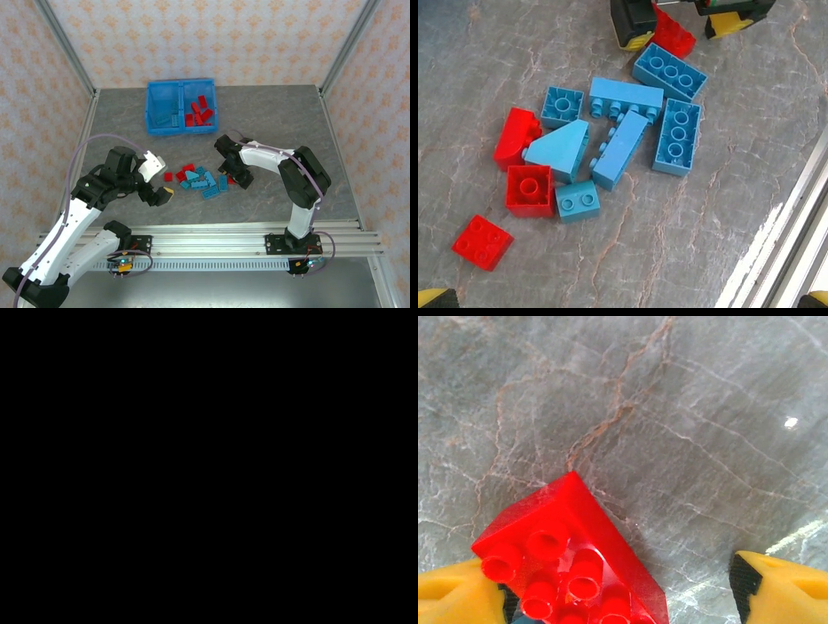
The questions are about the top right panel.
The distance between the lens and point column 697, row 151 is 12.8 inches.
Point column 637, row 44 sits 12.8 inches from the camera.
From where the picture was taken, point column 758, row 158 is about 13.0 inches away.
